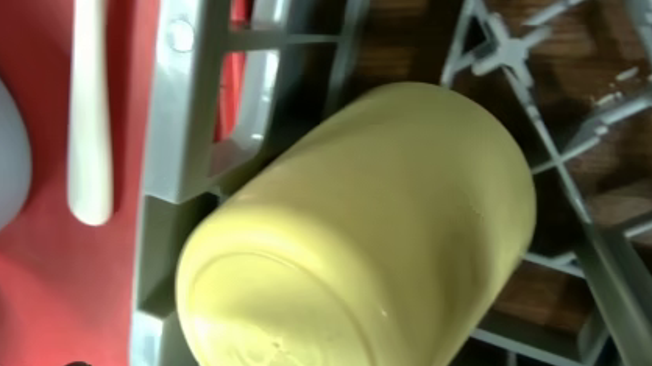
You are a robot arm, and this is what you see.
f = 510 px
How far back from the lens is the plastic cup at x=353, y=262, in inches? That's 3.6 inches.
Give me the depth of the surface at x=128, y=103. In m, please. Roughly 0.215 metres.
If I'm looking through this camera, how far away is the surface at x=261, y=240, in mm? Approximately 95 millimetres.
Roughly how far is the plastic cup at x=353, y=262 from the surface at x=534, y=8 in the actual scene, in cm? approx 11.6 centimetres
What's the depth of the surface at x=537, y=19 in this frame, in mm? About 160 millimetres from the camera.
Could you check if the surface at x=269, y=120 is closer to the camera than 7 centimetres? No
